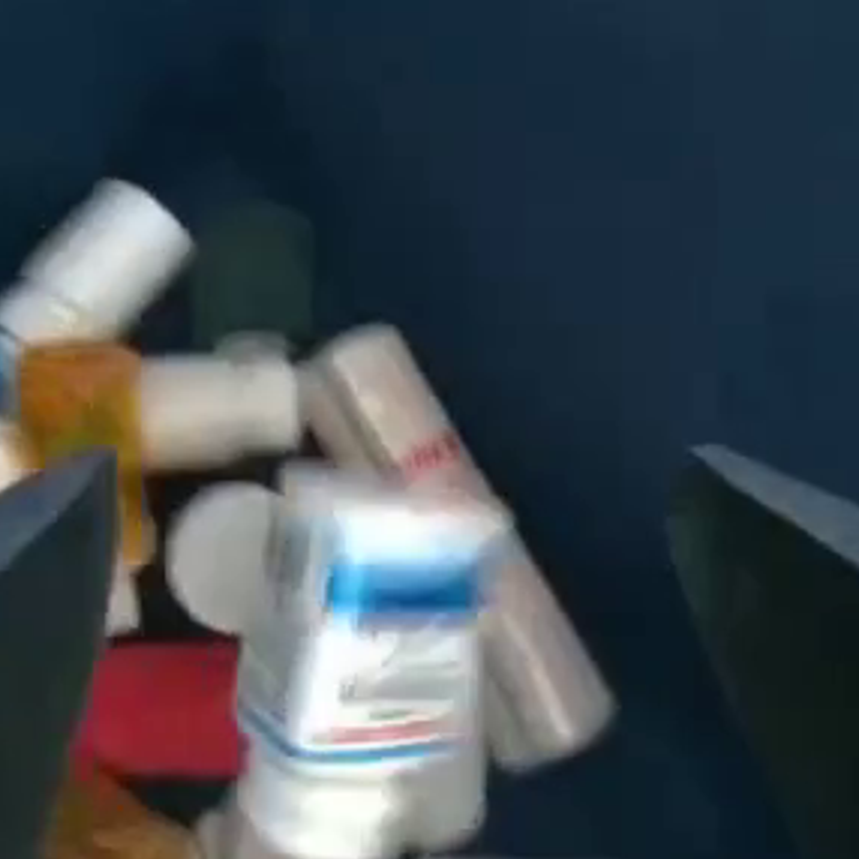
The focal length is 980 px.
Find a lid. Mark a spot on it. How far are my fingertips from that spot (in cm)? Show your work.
Where the fingertips would meet: at (422, 502), depth ≈ 10.9 cm
Lid: at (115, 247), depth ≈ 36.8 cm
Ahead = object depth − fingertip depth = 36.8 − 10.9 = 25.9 cm
Right of the fingertips ≈ -9.0 cm
Down from the fingertips ≈ -5.2 cm
Straight-line distance = √(ahead² + right² + down²) = √(25.9² + (-9.0)² + (-5.2)²) = 27.9 cm
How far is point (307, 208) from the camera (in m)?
0.39
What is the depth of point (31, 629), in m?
0.08
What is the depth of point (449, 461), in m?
0.35
